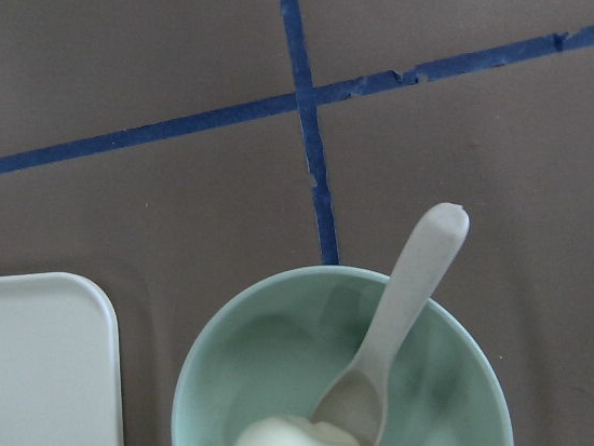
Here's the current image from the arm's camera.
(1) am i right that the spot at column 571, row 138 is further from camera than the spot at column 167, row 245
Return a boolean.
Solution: False
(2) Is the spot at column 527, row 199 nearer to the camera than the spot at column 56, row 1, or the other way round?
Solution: The nearer one is the spot at column 527, row 199.
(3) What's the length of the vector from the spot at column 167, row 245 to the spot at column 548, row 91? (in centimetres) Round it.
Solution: Around 21 centimeters, point to point.
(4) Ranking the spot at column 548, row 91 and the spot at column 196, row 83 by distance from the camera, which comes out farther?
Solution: I'd go with the spot at column 196, row 83.
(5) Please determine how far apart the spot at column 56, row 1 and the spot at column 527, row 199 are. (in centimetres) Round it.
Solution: I'd say 29 centimeters.
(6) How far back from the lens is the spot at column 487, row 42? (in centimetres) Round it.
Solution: Approximately 25 centimeters.
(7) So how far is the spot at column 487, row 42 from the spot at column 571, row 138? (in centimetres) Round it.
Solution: 6 centimeters or so.
